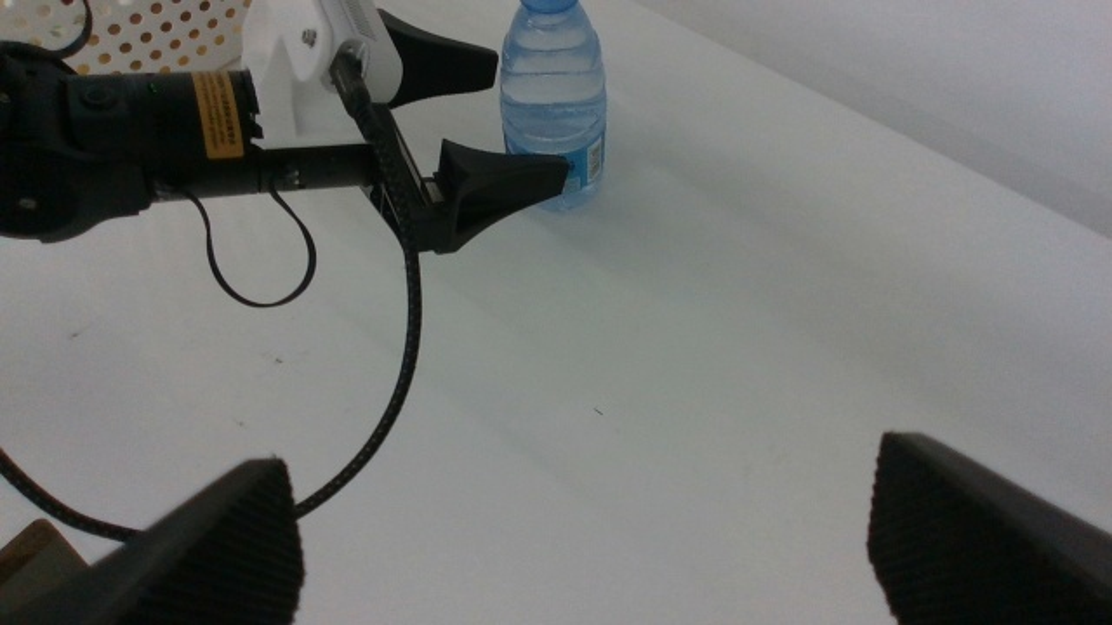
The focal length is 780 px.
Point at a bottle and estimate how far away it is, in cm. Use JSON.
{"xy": [553, 77], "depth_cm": 44.9}
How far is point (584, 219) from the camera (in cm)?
54.0
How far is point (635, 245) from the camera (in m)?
0.528
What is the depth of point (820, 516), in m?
0.431
